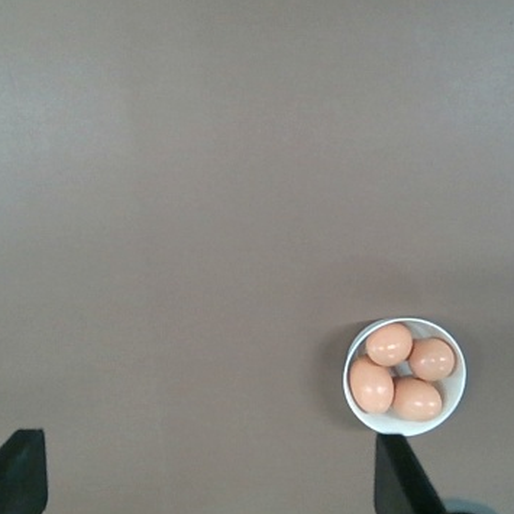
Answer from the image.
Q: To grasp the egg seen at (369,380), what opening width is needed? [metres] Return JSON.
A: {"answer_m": 0.041}
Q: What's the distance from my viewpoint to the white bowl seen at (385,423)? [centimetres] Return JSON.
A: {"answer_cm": 54.5}
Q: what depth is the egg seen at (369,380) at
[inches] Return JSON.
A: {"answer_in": 21.0}
